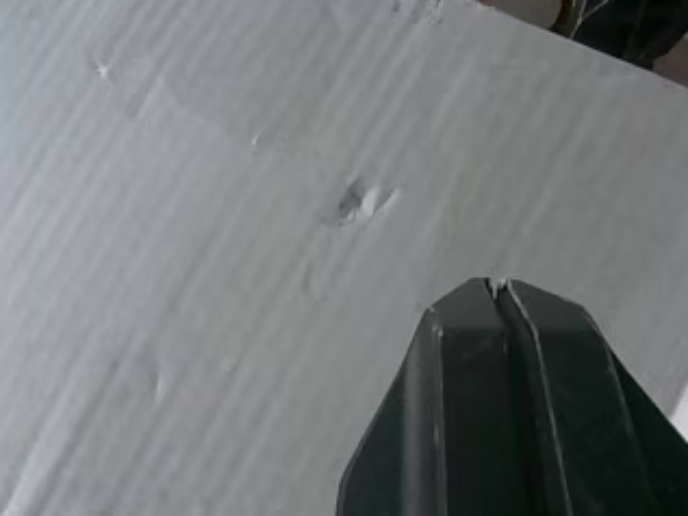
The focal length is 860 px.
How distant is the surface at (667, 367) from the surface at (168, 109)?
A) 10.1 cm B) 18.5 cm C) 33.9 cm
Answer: A
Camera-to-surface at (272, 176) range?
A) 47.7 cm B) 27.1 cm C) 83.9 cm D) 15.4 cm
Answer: D
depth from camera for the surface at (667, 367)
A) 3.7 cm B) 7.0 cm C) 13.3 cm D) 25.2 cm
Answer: C
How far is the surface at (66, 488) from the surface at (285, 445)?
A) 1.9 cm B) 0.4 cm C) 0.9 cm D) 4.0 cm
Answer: D
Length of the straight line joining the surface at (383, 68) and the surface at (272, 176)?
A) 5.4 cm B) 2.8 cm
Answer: B
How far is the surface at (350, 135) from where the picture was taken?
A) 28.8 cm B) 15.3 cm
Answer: B
